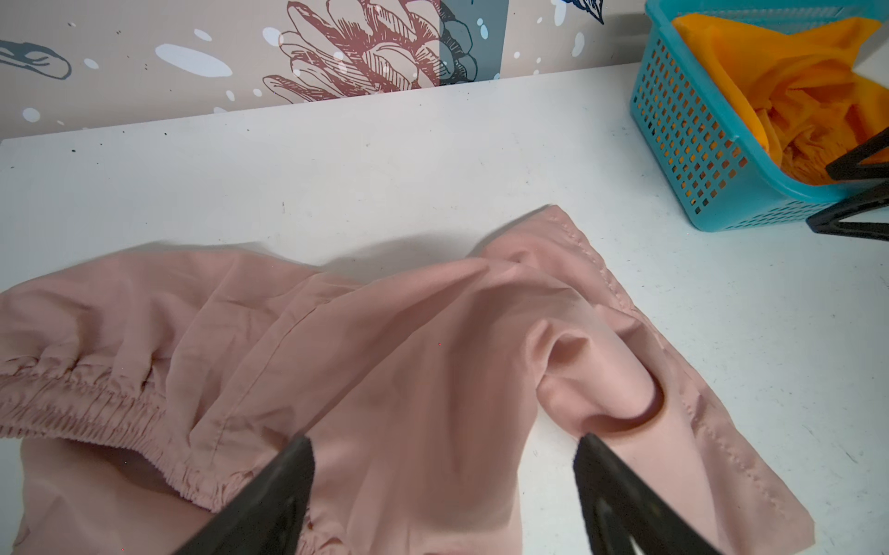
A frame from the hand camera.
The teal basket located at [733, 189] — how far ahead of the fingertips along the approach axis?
Approximately 8.5 in.
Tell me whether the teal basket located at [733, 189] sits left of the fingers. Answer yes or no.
No
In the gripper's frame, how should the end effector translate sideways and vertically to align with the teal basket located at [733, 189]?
10.4 in right; 0.9 in up.
